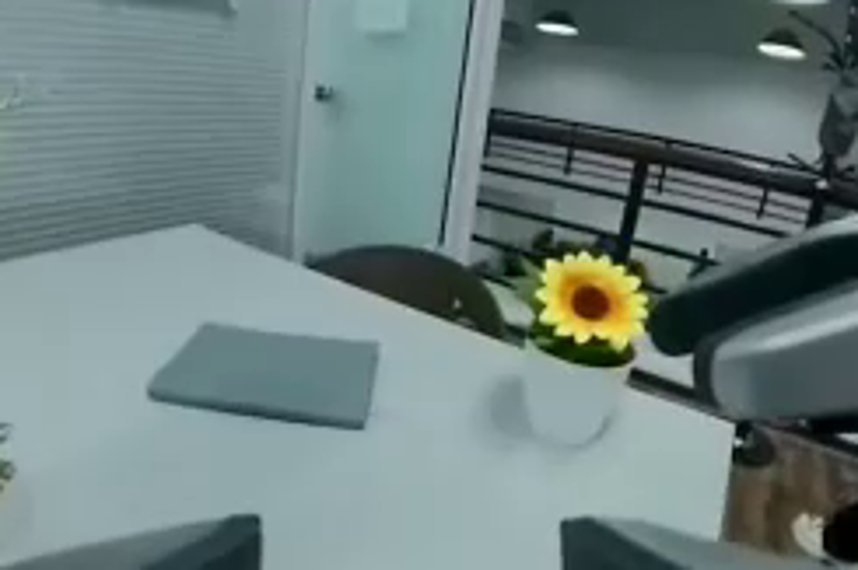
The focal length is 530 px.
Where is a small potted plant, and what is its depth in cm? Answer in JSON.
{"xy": [586, 333], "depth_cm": 43.0}
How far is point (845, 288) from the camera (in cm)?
13.2
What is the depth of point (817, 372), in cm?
12.0
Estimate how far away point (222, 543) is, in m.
0.077
